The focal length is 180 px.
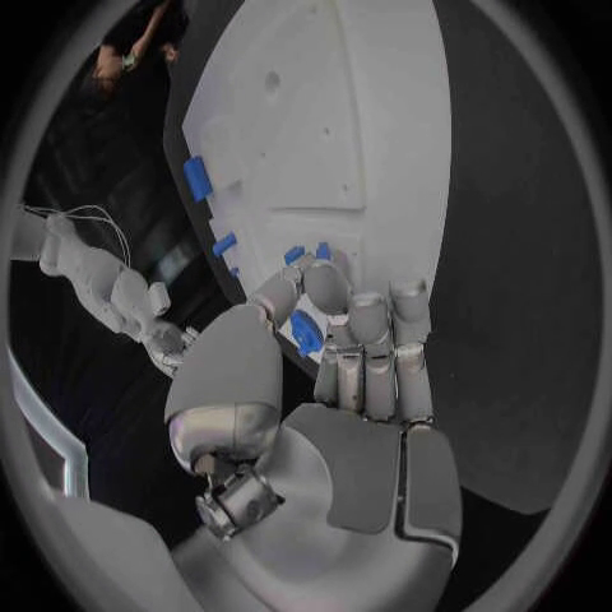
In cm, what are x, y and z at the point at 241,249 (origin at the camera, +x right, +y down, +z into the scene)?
(-10.6, -7.1, 25.5)

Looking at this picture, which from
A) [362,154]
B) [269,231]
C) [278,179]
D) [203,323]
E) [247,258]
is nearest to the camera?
[362,154]

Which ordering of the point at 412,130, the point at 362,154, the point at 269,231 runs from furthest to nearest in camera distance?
the point at 269,231, the point at 362,154, the point at 412,130

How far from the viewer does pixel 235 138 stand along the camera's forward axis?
0.142 m

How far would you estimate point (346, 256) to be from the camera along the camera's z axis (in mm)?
128

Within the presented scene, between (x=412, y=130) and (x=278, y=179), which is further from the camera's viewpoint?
(x=278, y=179)

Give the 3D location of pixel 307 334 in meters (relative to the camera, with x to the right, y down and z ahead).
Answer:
(-0.002, 0.031, 0.236)

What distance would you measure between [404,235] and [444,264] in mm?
30

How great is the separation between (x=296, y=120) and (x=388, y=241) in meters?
0.092

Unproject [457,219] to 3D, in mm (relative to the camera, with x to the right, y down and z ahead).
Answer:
(82, -38, 71)

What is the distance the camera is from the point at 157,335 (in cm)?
25.2

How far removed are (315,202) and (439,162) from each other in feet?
0.281

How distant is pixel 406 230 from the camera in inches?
3.68

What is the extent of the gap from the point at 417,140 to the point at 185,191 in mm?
587

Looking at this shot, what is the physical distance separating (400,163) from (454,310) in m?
0.086

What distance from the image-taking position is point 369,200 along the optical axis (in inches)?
3.96

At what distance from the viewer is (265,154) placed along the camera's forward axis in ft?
0.416

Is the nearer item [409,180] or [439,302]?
[409,180]

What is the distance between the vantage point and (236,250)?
0.272 meters

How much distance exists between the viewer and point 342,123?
76 mm

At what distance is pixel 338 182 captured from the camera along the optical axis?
100mm

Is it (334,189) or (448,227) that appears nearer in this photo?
(448,227)
